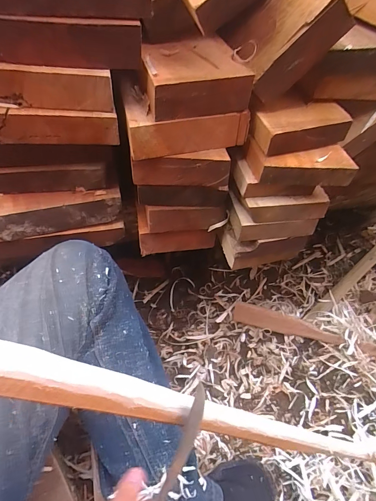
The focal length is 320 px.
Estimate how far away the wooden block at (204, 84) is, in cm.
39.1
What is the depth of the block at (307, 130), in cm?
41.0
